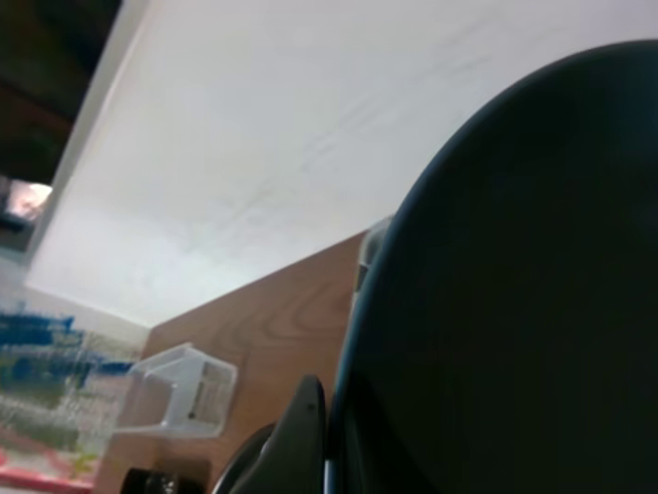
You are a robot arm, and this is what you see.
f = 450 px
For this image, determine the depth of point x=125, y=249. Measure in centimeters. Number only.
84.2
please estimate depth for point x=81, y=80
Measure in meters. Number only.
1.408
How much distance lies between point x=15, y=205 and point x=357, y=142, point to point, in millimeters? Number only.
1033
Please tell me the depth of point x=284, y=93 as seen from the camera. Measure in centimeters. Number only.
43.5
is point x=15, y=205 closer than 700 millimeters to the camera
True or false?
false
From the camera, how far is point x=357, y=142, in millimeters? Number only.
476
